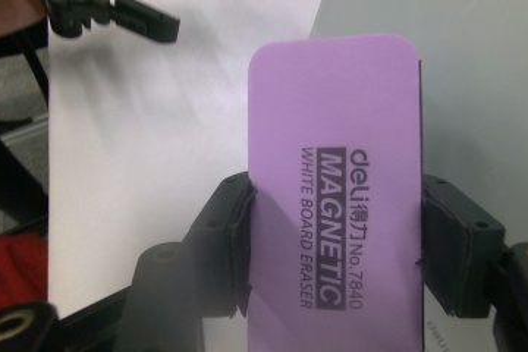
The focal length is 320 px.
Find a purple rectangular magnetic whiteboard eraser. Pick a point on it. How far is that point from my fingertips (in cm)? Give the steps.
Where the fingertips would meet: pixel (328, 194), depth ≈ 11.2 cm
Purple rectangular magnetic whiteboard eraser: pixel (336, 273), depth ≈ 7.8 cm
Ahead = object depth − fingertip depth = 7.8 − 11.2 = -3.4 cm
Right of the fingertips ≈ -0.1 cm
Down from the fingertips ≈ 1.7 cm
Total distance = √(ahead² + right² + down²) = √((-3.4)² + (-0.1)² + 1.7²) = 3.8 cm
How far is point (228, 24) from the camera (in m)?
0.32
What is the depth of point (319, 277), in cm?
7.8
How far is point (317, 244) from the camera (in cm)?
7.9
